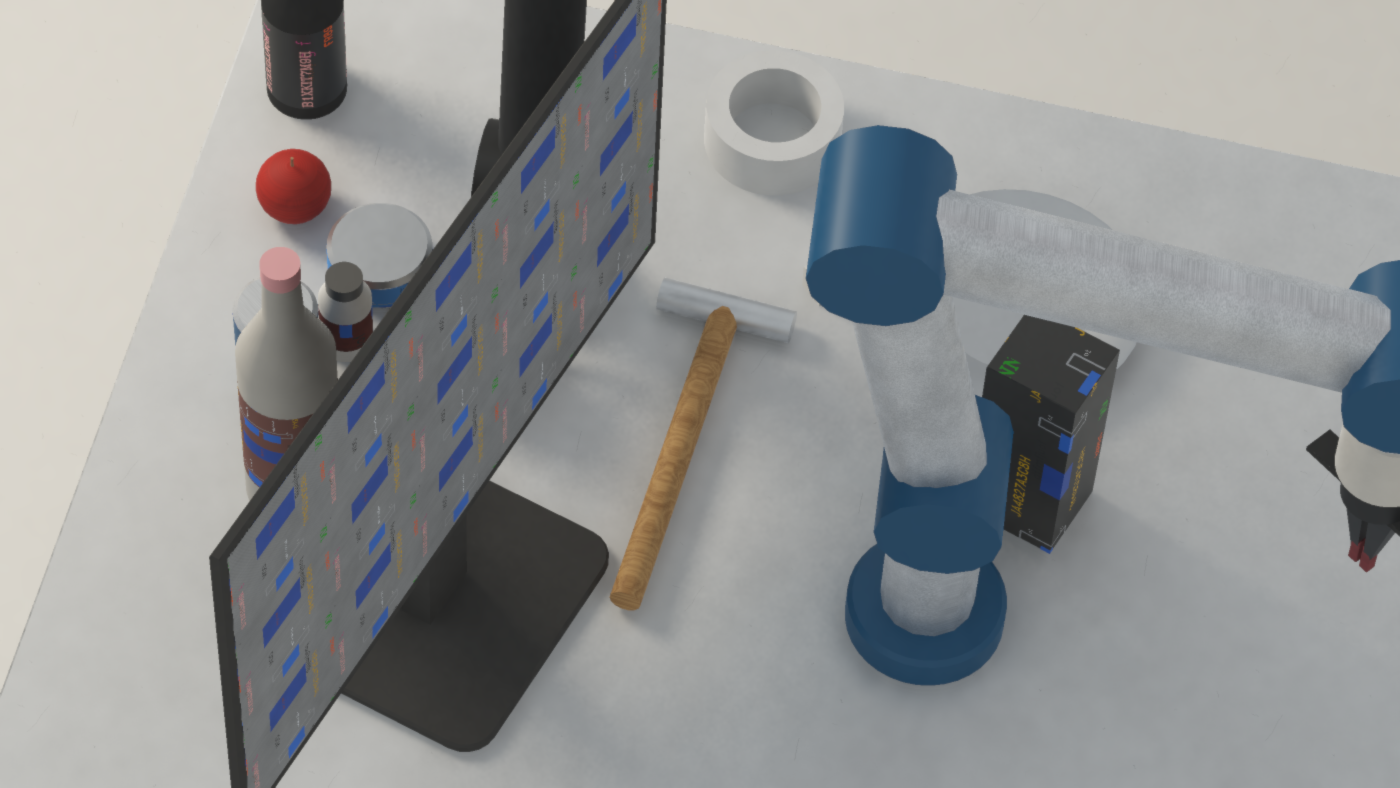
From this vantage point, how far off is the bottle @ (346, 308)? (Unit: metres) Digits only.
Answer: 3.77
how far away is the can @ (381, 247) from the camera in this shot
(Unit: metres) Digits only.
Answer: 3.84
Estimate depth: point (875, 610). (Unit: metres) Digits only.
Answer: 3.67
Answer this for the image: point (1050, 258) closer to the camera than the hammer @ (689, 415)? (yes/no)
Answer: Yes.
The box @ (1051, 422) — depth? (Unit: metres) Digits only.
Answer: 3.61
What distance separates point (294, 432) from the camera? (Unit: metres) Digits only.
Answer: 3.63
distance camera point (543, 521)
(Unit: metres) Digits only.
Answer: 3.74
